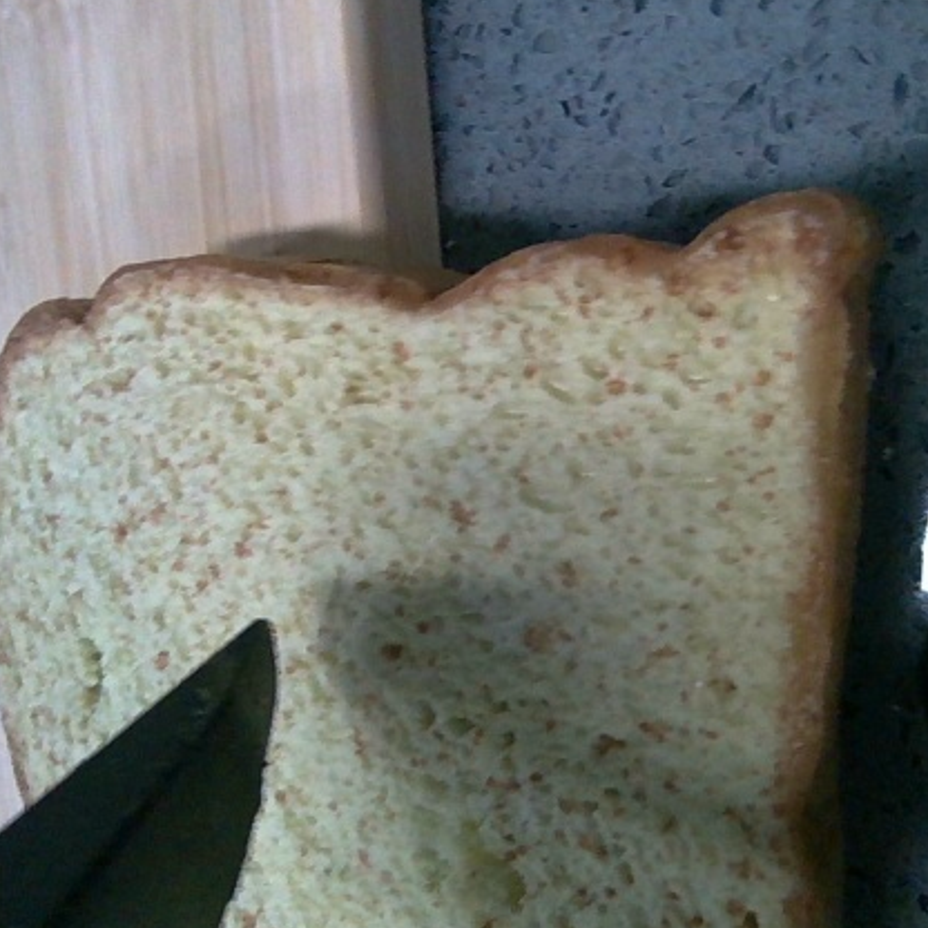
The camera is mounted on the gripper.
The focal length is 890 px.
The lateral offset of the cutting board near (52, 92) from the gripper fingertips is 8.7cm left.
Along where the gripper points, the separation between its tips and the cutting board near (52, 92) is 8.5cm.
To face the cutting board near (52, 92) head-on, the arm should shift in its camera frame up.
